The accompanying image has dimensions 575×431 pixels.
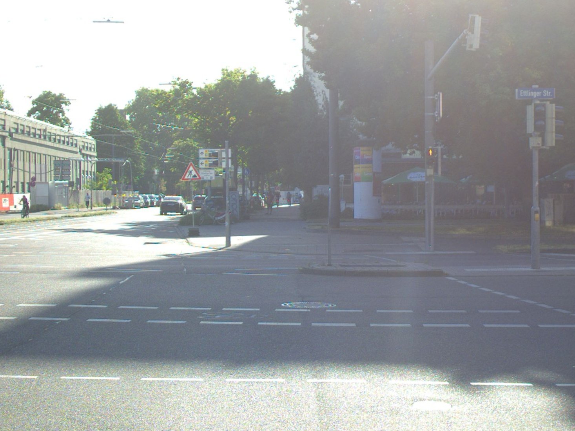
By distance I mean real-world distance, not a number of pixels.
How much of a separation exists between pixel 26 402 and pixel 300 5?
43538 mm

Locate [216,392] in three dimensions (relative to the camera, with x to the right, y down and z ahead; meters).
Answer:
(-0.56, 1.40, 10.72)

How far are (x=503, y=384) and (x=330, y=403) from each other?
1.95 meters

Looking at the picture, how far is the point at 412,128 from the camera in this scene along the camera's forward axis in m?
46.4

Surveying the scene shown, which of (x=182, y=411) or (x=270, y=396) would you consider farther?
(x=270, y=396)

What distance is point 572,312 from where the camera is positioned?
59.1ft

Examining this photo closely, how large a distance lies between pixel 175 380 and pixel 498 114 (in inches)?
1347

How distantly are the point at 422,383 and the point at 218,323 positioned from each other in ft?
17.4

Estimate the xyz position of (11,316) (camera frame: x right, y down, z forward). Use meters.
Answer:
(-3.47, 1.26, 16.96)

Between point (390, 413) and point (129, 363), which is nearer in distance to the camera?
point (390, 413)

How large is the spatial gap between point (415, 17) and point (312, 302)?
27.1 meters

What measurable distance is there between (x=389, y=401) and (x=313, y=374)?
163 cm

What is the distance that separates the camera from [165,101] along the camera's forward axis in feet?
259

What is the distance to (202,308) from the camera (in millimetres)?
18456

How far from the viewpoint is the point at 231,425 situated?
366 inches

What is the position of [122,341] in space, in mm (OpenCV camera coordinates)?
(-1758, 1338, 14356)

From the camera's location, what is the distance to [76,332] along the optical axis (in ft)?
49.7

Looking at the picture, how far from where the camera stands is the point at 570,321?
56.7 ft

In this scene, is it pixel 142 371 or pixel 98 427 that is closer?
pixel 98 427

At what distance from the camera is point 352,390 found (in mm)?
10945

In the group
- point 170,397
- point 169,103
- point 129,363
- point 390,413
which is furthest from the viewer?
point 169,103

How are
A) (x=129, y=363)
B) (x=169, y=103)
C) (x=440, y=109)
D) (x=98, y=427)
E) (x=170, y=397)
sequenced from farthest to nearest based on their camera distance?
(x=169, y=103) → (x=440, y=109) → (x=129, y=363) → (x=170, y=397) → (x=98, y=427)

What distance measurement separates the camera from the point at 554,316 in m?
17.5
